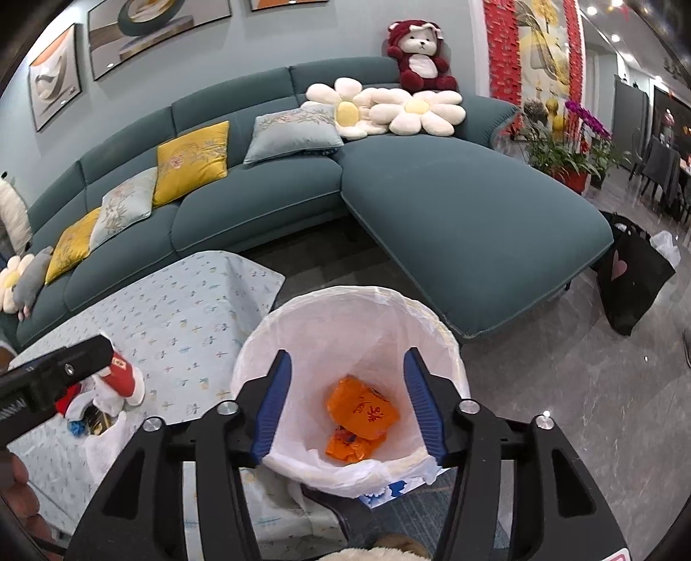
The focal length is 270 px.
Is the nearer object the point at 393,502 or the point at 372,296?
the point at 372,296

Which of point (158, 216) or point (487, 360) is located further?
point (158, 216)

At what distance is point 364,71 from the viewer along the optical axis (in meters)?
1.23

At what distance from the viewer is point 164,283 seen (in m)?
0.48

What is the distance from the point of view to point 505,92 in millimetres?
1160

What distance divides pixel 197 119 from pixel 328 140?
825 mm

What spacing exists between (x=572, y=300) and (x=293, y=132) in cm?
137.6

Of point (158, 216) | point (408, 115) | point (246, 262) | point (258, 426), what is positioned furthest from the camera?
point (408, 115)

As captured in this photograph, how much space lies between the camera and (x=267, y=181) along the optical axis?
910mm

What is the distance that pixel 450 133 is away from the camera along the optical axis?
1070mm

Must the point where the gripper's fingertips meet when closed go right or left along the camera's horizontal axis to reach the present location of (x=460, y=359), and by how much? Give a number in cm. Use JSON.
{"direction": "right", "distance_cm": 11.8}

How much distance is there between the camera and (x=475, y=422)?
2.63 inches

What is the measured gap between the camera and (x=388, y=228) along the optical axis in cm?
67.3

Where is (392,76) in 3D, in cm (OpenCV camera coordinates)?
(28.8, -136.2, 128.2)

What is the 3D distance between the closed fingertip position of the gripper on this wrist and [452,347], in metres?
0.18

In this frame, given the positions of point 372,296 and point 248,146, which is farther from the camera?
point 248,146

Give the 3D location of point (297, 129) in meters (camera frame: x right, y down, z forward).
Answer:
(-0.210, -0.681, 0.976)

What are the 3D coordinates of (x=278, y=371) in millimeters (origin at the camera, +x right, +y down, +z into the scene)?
(-29, 33, 105)

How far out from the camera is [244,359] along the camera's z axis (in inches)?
11.31

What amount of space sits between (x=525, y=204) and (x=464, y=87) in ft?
4.09

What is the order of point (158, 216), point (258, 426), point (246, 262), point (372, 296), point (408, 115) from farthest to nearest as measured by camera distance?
point (408, 115) > point (158, 216) > point (246, 262) > point (372, 296) > point (258, 426)

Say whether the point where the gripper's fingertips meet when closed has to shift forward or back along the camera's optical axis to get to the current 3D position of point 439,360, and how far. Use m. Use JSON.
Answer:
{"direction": "forward", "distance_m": 0.163}

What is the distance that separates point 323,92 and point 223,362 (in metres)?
1.44

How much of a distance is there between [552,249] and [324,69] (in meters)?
1.50

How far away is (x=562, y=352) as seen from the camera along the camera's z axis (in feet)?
2.23

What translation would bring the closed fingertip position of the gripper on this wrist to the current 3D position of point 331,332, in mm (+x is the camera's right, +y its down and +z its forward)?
(-25, 26, 265)

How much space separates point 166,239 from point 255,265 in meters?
0.54
